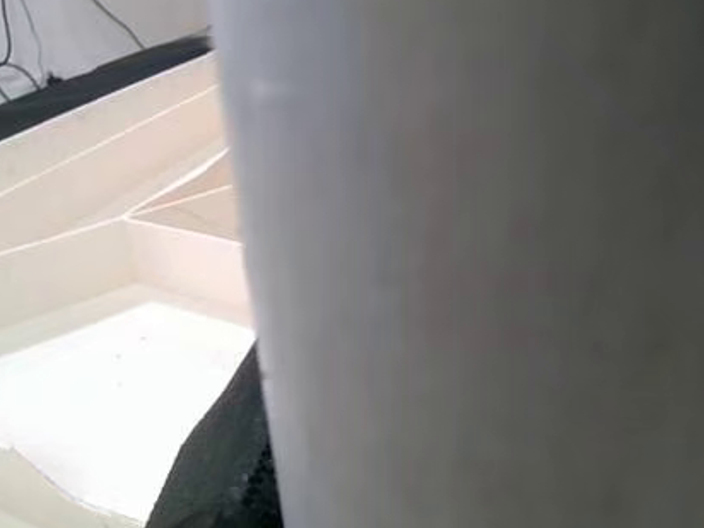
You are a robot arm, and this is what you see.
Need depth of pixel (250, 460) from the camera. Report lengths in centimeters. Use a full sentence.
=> The z-distance from the camera to pixel (250, 460) is 6.7 centimeters.
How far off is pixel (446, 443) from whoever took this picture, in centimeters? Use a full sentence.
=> Relative to the camera, pixel (446, 443) sits at a depth of 5.4 centimeters.
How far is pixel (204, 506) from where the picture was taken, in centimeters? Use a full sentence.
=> The depth of pixel (204, 506) is 6.5 centimeters.
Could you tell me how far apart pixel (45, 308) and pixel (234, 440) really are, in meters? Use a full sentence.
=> The actual distance between pixel (45, 308) and pixel (234, 440) is close to 0.248 meters.
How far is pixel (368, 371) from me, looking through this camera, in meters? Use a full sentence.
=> The distance from the camera to pixel (368, 371) is 0.054 meters.
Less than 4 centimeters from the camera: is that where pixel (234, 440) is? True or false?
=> False
